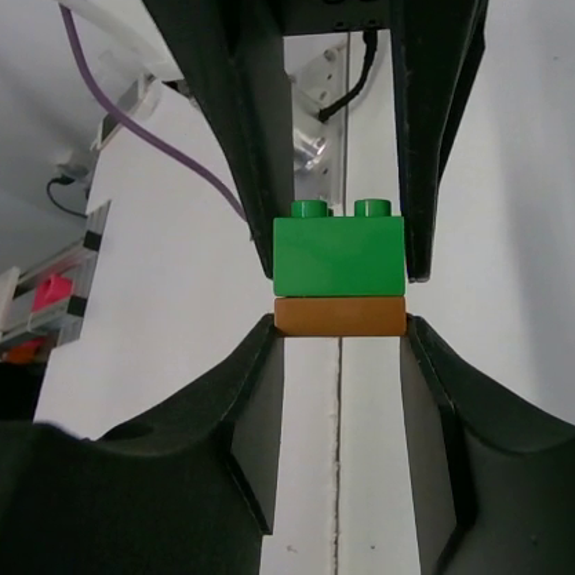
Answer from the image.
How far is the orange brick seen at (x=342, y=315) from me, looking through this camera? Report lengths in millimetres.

About 131 millimetres

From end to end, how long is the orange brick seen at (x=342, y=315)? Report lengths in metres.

About 0.032 metres

